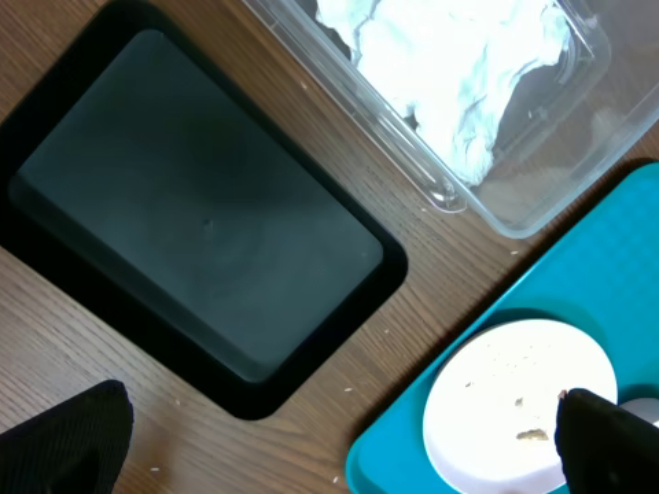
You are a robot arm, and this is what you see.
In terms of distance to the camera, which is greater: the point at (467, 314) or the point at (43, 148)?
the point at (467, 314)
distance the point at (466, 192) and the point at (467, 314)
111 mm
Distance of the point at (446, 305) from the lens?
389 mm
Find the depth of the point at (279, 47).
326 mm
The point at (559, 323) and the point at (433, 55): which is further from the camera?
the point at (559, 323)
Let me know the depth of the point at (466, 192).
359 mm
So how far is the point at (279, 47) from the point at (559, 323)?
328 mm
